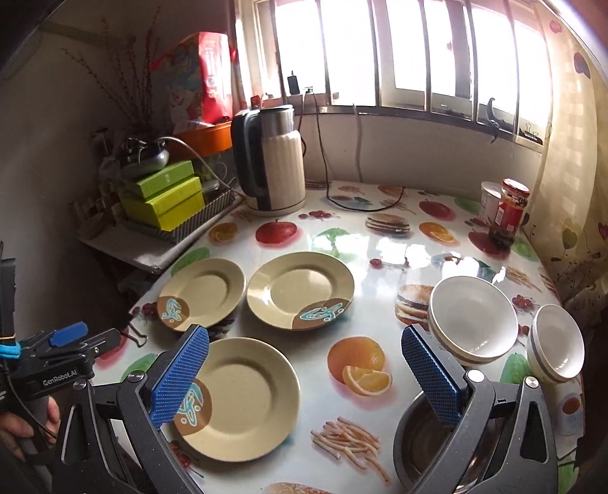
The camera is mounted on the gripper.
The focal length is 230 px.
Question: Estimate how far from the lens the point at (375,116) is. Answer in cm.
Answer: 53.1 cm

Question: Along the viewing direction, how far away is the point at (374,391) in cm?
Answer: 20.8 cm

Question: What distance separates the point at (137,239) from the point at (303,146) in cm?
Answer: 55.2 cm

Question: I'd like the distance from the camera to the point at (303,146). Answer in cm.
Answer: 65.1 cm

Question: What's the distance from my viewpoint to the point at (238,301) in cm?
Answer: 30.1 cm

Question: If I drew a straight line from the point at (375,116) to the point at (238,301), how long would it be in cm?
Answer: 57.4 cm

